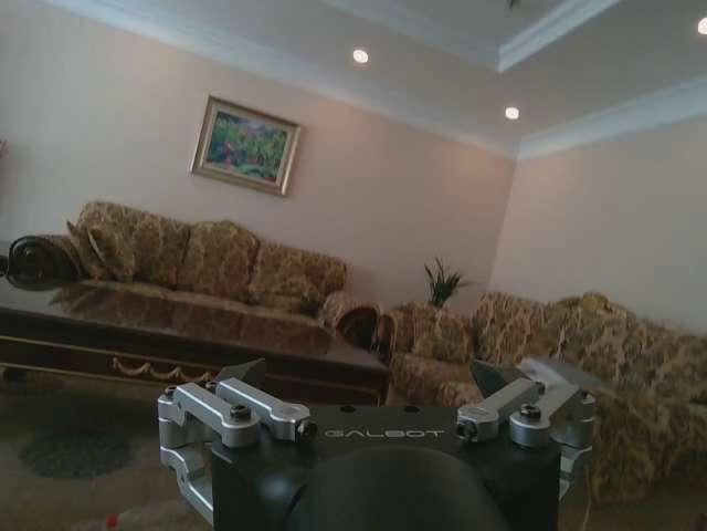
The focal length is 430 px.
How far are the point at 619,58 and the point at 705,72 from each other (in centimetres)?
52.5

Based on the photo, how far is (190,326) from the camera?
182.2cm

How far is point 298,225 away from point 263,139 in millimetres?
788

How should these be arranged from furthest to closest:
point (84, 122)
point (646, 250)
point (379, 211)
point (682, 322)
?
point (379, 211), point (84, 122), point (646, 250), point (682, 322)

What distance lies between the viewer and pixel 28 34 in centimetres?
320.0

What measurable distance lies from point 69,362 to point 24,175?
246.9 cm

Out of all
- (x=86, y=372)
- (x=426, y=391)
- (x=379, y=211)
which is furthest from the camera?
(x=379, y=211)

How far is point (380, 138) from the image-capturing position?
4.006m

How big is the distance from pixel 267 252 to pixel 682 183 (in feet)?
9.588

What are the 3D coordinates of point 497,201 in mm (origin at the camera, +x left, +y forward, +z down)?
(-1523, 4381, -681)

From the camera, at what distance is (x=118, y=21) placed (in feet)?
11.025

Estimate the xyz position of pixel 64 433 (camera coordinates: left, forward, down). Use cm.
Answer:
(113.9, 172.4, 66.1)

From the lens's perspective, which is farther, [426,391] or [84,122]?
[84,122]

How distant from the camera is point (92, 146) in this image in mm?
3360

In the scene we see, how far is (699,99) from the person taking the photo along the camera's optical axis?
274.2 cm

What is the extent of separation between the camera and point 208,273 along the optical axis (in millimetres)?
3350

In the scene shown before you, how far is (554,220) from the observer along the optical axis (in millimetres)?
3733

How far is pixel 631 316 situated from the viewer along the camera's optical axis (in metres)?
2.070

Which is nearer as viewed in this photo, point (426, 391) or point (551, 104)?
point (426, 391)

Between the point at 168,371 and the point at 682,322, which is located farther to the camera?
the point at 682,322

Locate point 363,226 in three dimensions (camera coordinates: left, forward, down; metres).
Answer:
(-0.151, 4.004, -0.395)

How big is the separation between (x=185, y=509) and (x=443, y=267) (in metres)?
3.313

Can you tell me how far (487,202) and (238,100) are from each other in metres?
2.558
